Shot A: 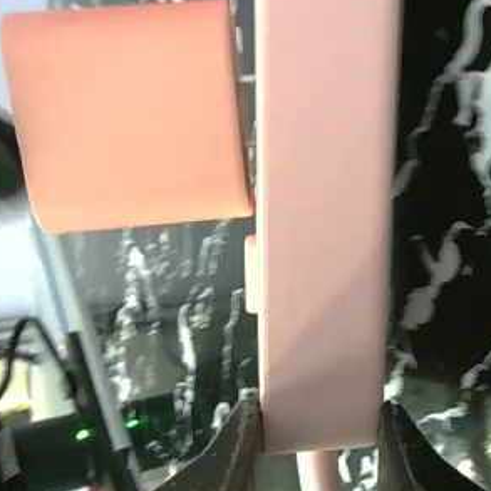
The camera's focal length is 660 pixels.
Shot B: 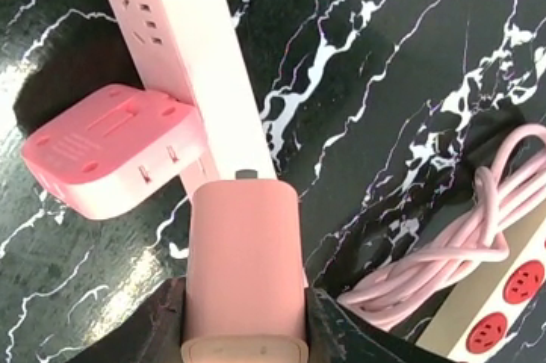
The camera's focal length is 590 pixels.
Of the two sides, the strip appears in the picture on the left.
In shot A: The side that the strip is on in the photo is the right.
